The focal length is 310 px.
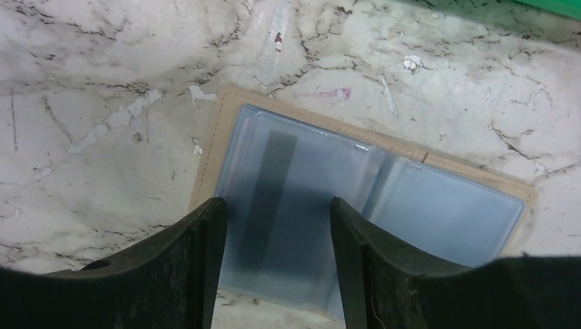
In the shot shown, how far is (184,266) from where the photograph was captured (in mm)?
89

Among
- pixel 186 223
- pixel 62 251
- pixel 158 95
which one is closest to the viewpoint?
pixel 186 223

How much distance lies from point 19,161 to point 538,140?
26.1cm

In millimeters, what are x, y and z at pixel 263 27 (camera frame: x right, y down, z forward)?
(-12, -62, 140)

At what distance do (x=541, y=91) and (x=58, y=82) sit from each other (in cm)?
22.8

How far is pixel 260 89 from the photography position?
0.147 m

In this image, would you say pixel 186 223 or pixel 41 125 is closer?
pixel 186 223

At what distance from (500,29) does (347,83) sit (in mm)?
70

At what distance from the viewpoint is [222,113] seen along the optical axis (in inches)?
5.93

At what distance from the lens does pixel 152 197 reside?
0.163 m

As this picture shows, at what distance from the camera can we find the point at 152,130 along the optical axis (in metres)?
0.154

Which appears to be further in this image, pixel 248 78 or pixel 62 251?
pixel 62 251

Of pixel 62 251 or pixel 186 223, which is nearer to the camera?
pixel 186 223

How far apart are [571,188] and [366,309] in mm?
142

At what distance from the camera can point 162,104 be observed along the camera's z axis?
15.1 centimetres

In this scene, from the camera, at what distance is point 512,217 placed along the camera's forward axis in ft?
0.513

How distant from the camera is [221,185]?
159mm

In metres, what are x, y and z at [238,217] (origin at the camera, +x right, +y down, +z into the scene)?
(-0.027, 0.028, 0.162)

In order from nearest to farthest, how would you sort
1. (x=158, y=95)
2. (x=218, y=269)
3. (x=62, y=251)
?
(x=218, y=269) → (x=158, y=95) → (x=62, y=251)

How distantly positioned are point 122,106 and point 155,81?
0.021m

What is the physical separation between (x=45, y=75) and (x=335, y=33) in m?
0.141

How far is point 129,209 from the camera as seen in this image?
166 millimetres

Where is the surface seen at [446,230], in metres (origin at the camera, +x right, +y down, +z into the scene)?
(0.079, 0.033, 0.158)
